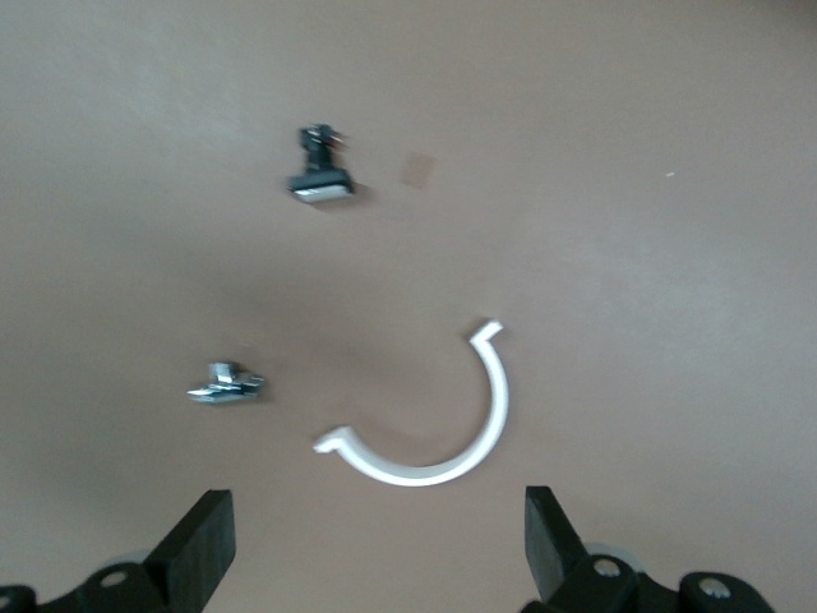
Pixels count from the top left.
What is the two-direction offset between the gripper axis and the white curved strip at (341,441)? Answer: left 5.5 cm, down 8.0 cm
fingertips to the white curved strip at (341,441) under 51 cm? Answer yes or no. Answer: yes
